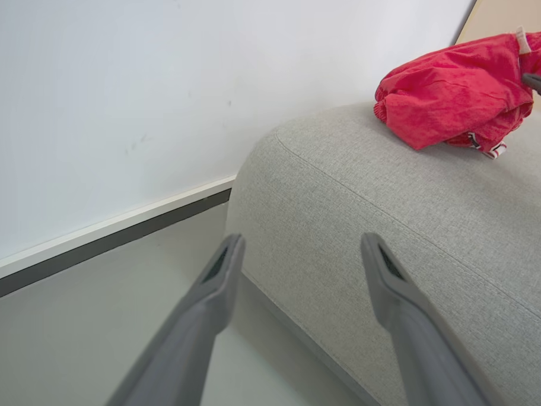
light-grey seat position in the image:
(x=448, y=230)
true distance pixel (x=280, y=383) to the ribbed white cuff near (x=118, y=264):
No ribbed white cuff visible
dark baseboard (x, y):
(x=65, y=258)
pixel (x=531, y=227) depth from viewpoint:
28 centimetres
